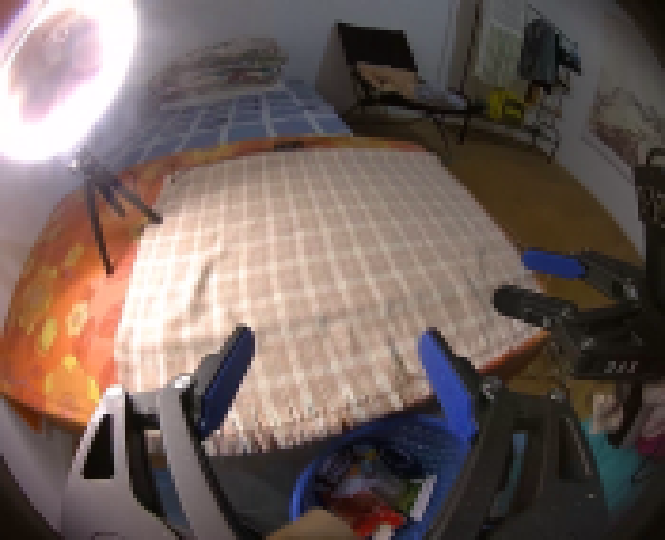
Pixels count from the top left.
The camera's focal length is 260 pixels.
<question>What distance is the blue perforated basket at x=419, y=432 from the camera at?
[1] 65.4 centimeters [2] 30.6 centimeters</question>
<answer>[2]</answer>
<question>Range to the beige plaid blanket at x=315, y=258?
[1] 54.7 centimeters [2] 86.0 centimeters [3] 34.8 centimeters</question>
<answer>[3]</answer>
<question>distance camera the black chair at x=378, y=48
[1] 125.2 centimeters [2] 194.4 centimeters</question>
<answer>[1]</answer>
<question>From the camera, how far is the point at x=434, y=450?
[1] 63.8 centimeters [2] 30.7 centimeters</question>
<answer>[2]</answer>
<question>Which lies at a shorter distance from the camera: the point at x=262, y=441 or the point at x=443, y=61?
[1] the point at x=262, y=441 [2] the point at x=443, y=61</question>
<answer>[1]</answer>
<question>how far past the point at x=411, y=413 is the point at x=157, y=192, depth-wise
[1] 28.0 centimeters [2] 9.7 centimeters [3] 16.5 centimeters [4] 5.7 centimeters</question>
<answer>[3]</answer>
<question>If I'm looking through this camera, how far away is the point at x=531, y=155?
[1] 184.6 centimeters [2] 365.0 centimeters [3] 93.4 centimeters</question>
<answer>[1]</answer>
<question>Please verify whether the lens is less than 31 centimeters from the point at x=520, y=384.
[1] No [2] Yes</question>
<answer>[1]</answer>
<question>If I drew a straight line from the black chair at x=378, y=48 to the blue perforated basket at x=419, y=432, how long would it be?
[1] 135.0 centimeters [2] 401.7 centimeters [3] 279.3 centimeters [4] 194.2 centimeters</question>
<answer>[4]</answer>
